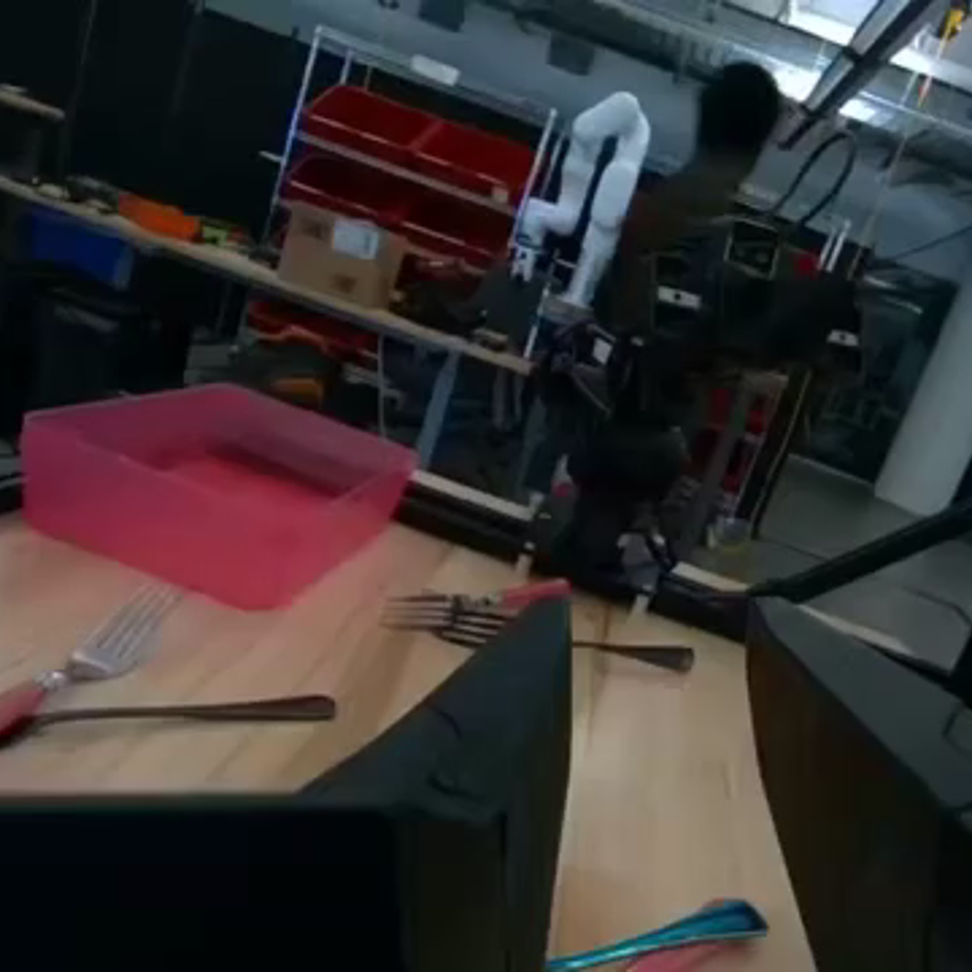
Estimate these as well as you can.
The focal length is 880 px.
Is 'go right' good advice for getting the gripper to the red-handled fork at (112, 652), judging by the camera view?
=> no
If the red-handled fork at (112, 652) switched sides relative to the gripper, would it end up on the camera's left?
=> no
